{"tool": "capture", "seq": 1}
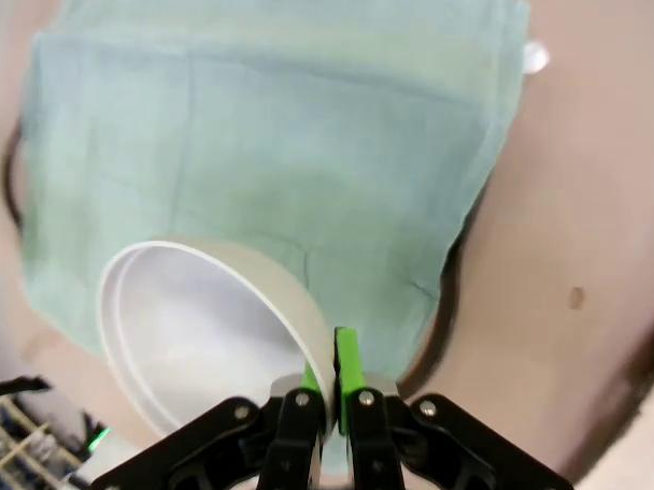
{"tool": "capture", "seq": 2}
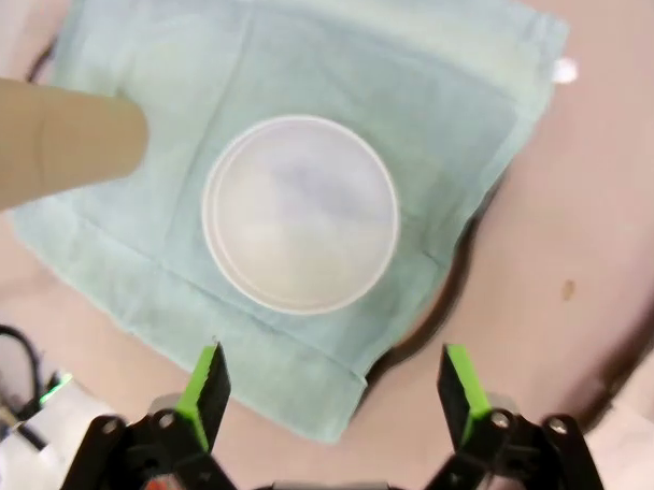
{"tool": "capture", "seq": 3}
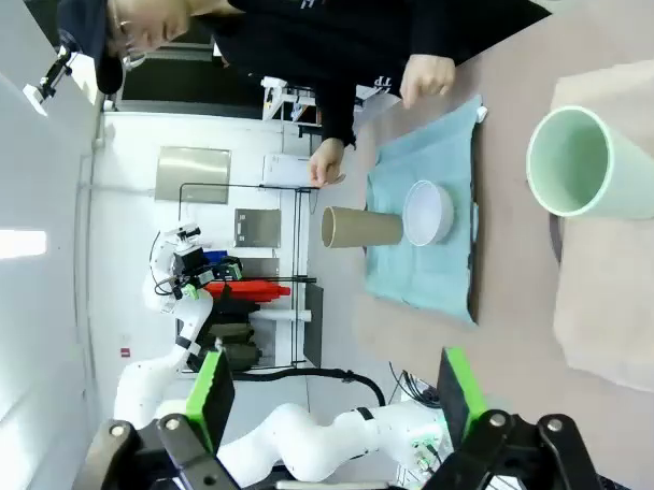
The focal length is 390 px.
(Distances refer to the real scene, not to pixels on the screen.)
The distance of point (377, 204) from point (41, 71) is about 302.3 cm.
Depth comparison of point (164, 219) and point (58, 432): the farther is point (164, 219).
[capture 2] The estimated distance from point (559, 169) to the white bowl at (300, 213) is 17.9 cm.
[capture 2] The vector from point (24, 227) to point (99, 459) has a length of 36.9 cm.
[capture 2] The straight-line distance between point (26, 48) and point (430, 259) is 46.5 cm.
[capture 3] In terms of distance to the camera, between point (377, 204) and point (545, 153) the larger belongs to point (377, 204).
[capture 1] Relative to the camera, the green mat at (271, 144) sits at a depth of 24.2 cm.
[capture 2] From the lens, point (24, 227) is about 32.4 cm away.
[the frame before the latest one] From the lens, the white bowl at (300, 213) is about 25.7 cm away.
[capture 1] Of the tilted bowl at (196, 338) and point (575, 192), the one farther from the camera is point (575, 192).
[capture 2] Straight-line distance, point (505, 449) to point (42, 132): 25.5 cm.
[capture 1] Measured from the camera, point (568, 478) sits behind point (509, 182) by 4.1 cm.
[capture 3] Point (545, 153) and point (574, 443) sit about 27.1 cm from each other.
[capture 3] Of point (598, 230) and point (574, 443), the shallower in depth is point (574, 443).
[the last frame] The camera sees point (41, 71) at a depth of 227.8 cm.
